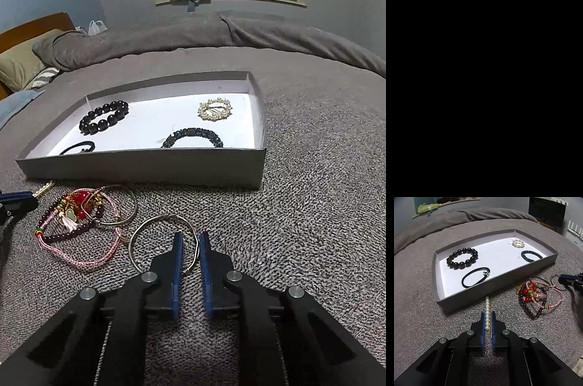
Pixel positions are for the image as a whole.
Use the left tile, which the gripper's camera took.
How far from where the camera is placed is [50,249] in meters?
0.11

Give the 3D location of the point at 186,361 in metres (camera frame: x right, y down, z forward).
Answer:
(-0.003, 0.095, 0.081)

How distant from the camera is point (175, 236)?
0.12 metres

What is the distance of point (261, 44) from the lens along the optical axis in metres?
0.51

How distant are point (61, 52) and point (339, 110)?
126.3 cm

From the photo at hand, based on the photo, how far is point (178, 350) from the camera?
8.6 centimetres

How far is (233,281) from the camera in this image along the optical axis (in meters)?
0.08

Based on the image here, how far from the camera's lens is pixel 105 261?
118mm

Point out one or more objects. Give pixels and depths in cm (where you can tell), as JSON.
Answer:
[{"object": "thin silver bangle", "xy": [169, 217]}, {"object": "pillow", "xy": [15, 67]}, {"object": "grey blanket", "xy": [336, 205], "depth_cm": 12.0}]

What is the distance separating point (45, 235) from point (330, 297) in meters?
0.22

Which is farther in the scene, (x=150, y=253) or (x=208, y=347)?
(x=150, y=253)

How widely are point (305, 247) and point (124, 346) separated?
111 millimetres

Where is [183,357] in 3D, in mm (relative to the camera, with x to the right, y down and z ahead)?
(-5, 93, 83)

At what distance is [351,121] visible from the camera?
19.2cm

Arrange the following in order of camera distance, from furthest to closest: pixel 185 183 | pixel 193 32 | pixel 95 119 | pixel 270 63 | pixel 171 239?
pixel 193 32, pixel 270 63, pixel 95 119, pixel 185 183, pixel 171 239

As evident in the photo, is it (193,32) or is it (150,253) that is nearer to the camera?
(150,253)

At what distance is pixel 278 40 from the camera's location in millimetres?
483

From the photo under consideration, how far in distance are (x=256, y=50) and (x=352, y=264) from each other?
0.64 meters
